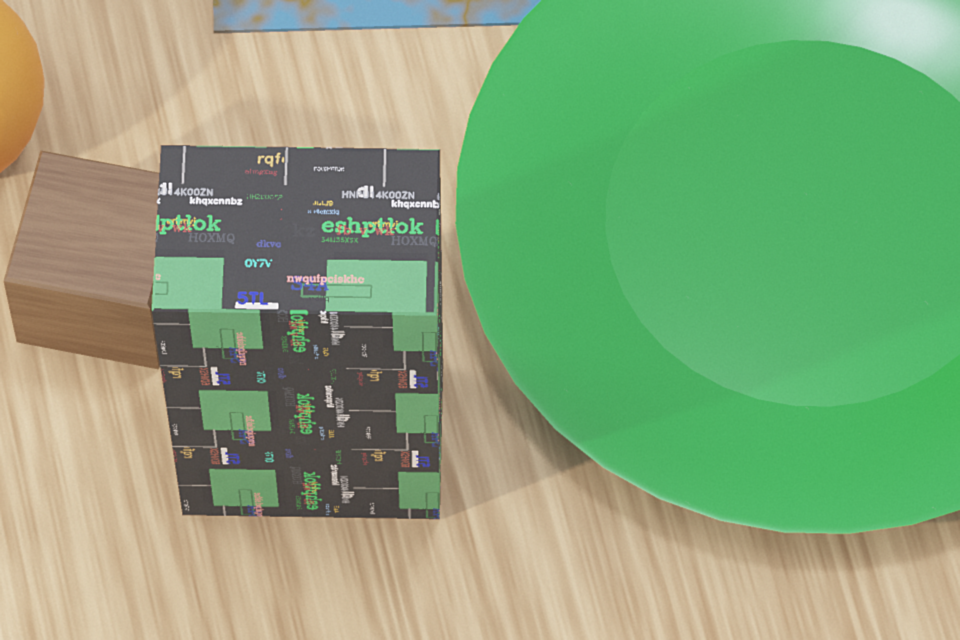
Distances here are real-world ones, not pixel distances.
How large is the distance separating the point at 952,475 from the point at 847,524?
44 millimetres

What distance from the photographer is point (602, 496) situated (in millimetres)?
1642

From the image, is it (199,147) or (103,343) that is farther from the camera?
(103,343)

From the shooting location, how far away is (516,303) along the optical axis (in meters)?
1.657

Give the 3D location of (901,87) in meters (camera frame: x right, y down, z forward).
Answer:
(0.160, -0.088, 1.708)

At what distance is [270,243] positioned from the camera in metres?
1.493

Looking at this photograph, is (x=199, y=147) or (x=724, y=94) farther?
(x=724, y=94)

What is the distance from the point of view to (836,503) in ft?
5.321

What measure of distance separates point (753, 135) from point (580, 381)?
12.6 centimetres

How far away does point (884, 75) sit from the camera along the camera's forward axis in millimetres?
1710

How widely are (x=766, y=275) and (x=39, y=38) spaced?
295mm

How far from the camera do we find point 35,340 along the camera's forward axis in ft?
5.454

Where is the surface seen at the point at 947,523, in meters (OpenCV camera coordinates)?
(0.170, 0.074, 1.638)

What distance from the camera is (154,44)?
5.654ft

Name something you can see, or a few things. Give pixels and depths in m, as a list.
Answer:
- block (86, 260): 1.623 m

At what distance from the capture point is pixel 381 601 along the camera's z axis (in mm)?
1624

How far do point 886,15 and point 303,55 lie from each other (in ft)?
0.733
